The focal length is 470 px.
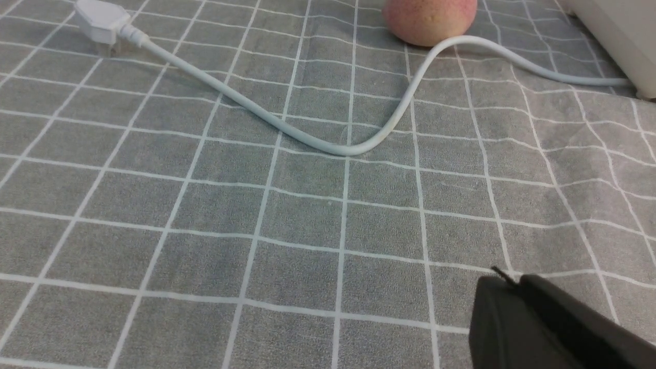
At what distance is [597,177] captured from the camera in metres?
0.33

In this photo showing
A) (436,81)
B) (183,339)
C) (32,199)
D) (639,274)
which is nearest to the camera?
(183,339)

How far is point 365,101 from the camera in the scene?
0.35 meters

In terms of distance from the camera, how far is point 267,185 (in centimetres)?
26.7

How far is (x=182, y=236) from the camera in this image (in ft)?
0.76

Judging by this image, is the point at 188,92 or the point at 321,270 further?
the point at 188,92

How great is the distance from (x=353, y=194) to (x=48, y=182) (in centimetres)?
16.1

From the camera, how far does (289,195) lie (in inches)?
10.43

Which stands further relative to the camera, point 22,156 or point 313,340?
point 22,156

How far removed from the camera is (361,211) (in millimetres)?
267

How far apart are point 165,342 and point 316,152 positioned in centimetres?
14.7

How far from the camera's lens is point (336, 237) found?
0.818ft

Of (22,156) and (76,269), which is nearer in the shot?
(76,269)

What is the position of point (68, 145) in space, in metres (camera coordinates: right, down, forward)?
(-0.142, -0.021, 0.257)

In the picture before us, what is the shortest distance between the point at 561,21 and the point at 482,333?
497 millimetres

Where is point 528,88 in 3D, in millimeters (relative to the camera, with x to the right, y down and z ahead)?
(173, -83, 405)

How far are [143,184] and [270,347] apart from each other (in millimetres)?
113

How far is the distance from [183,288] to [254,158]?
9.6cm

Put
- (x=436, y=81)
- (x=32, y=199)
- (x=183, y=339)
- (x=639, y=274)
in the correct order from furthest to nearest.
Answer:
(x=436, y=81) > (x=639, y=274) > (x=32, y=199) > (x=183, y=339)

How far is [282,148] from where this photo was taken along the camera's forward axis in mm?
292

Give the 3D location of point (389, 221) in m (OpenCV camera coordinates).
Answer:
(0.035, 0.021, 0.265)

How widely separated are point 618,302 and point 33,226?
30.0cm

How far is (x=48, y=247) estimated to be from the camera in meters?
0.21
